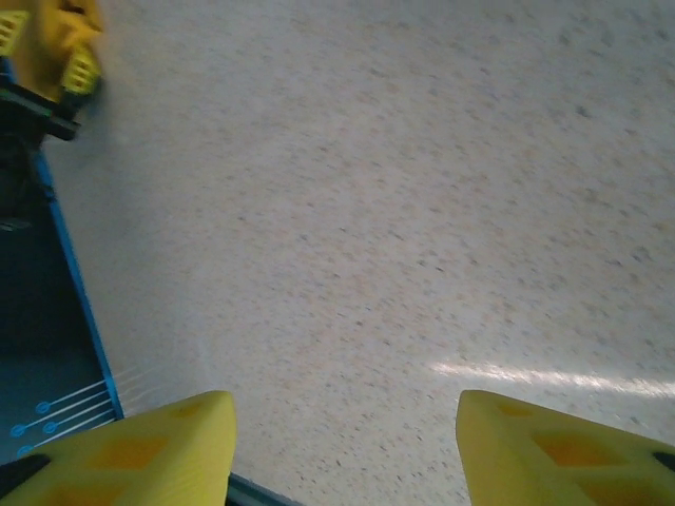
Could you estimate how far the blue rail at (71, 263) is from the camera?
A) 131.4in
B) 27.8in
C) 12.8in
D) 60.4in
B
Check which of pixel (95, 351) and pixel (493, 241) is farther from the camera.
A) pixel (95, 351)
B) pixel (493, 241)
A
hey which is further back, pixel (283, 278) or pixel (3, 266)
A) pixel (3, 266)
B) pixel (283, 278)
A
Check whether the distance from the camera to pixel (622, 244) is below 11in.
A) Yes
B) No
A
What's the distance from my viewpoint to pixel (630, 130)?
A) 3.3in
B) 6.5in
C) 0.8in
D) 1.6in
B
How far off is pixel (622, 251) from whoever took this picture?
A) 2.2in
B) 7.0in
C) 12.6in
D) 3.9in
B
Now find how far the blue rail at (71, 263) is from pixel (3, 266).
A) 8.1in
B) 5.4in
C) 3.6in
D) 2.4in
C
